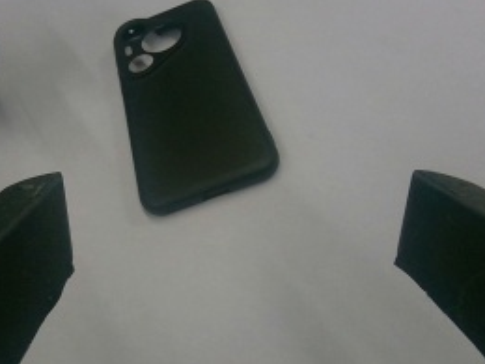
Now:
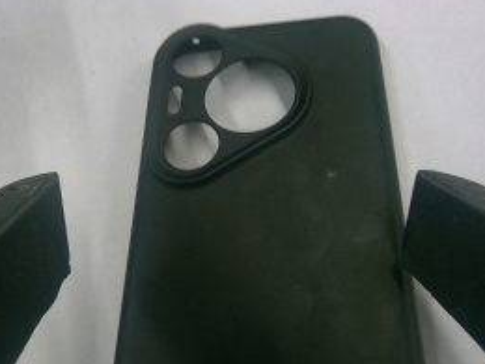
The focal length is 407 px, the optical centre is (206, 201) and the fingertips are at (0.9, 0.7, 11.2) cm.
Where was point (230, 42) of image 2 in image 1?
[147, 23]
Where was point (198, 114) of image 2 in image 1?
[140, 52]
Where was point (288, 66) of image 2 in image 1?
[176, 24]
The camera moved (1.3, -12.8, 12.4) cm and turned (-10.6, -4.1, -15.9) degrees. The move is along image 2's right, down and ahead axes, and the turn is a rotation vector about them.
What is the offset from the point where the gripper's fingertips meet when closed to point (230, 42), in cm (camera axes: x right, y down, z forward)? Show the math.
In image 1: (147, 23)
Lens distortion: small
With the camera's turn undone = (147, 23) rotated by (10.6, 4.1, 15.9) degrees = (239, -81)
Shift in y = -81 - 42 = -123 px
Pixels from centre = -81 - 201 = -282 px
Depth = (focal length * move down - pixels from centre * move ahead) / shift = (407 * (-12.8) - (-282) * 12.4) / (-123) = (-5209.6 - (-3496.8)) / (-123) = -1712.8 / (-123) = 13.9 cm
Right of the camera = (x - centre x) * depth / focal length = (230 - 206) * 13.9 / 407 = 0.8 cm
Down from the camera = (y - centre y) * depth / focal length = (42 - 201) * 13.9 / 407 = -5.4 cm
Offset = (right, down, depth) - fingertips = (0.8, -5.4, 13.9) - (0.9, 0.7, 11.2) = (-0.1, -6.1, 2.7) cm
Is that point where the fingertips would close? no
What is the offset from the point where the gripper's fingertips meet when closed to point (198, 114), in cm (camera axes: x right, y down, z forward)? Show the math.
In image 1: (140, 52)
Lens distortion: small
With the camera's turn undone = (140, 52) rotated by (10.6, 4.1, 15.9) degrees = (223, -49)
Shift in y = -49 - 114 = -163 px
Pixels from centre = -49 - 201 = -250 px
Depth = (focal length * move down - pixels from centre * move ahead) / shift = (407 * (-12.8) - (-250) * 12.4) / (-163) = (-5209.6 - (-3100)) / (-163) = -2109.6 / (-163) = 12.9 cm
Right of the camera = (x - centre x) * depth / focal length = (198 - 206) * 12.9 / 407 = -0.3 cm
Down from the camera = (y - centre y) * depth / focal length = (114 - 201) * 12.9 / 407 = -2.8 cm
Offset = (right, down, depth) - fingertips = (-0.3, -2.8, 12.9) - (0.9, 0.7, 11.2) = (-1.2, -3.5, 1.7) cm
Is that point where the fingertips would close? no
